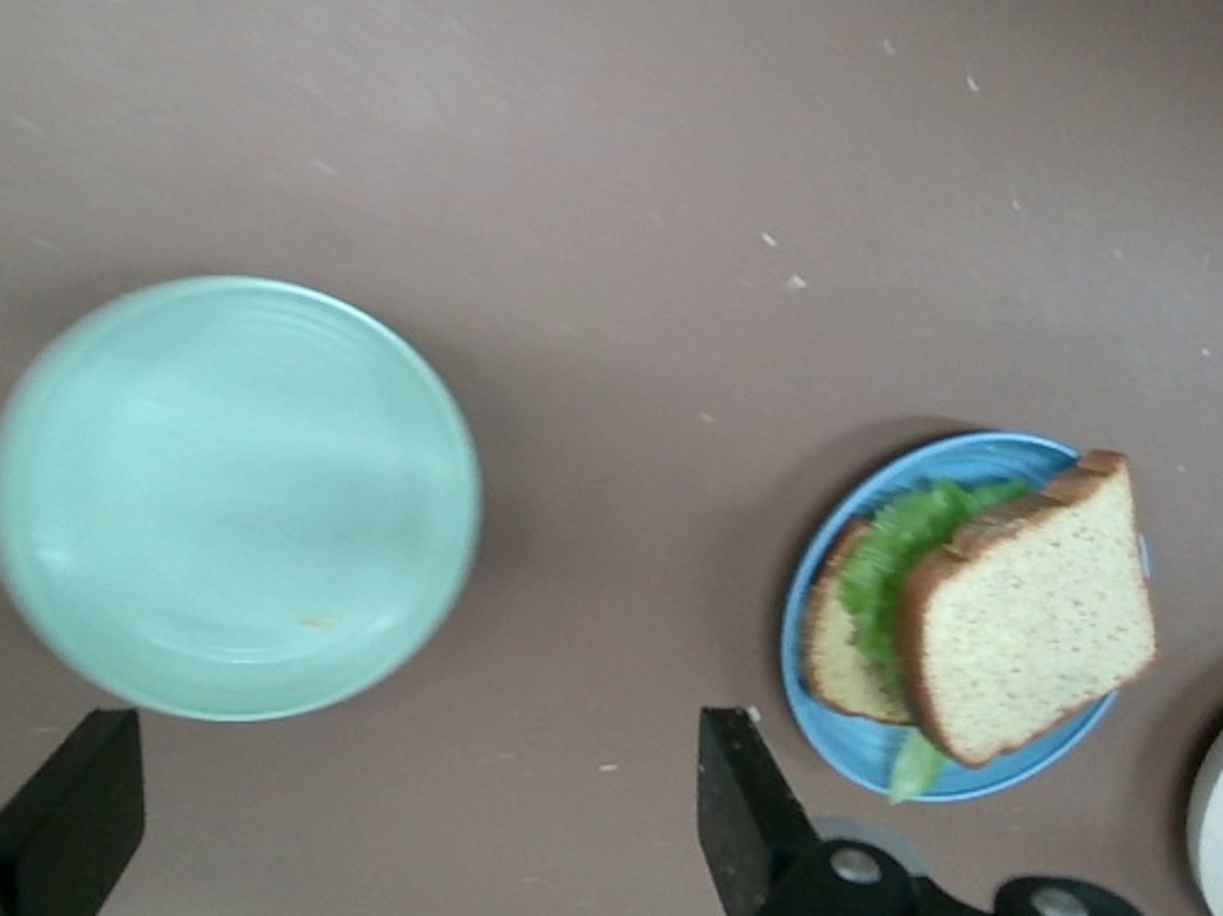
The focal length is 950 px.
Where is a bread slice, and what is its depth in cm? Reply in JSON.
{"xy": [1024, 617], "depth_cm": 41.9}
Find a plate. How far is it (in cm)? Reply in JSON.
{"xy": [235, 476], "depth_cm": 41.8}
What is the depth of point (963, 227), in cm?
44.9
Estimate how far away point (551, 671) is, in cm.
46.8
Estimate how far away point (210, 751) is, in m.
0.449
